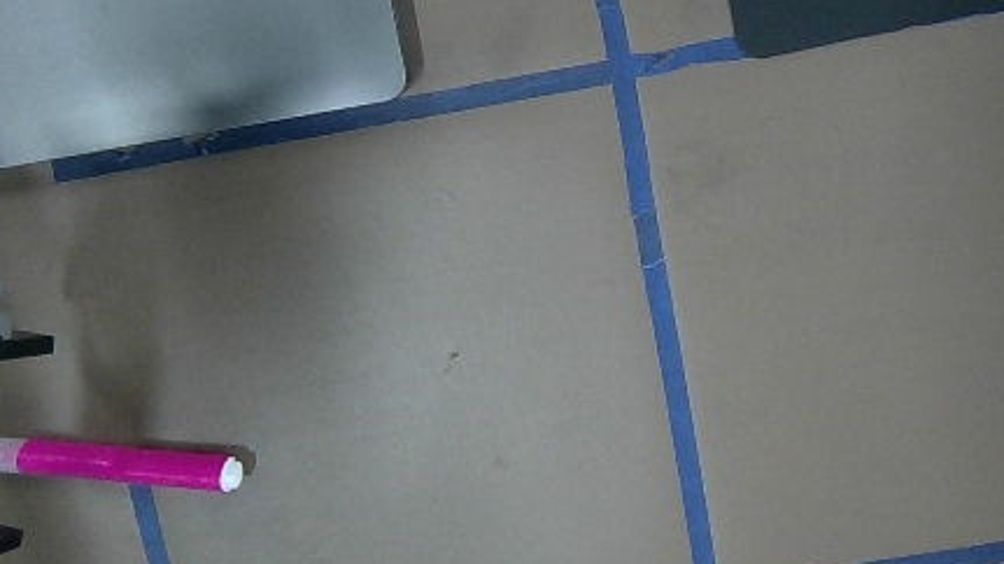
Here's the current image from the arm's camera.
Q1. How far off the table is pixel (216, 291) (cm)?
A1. Approx. 0.0 cm.

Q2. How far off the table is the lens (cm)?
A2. Approx. 45.6 cm.

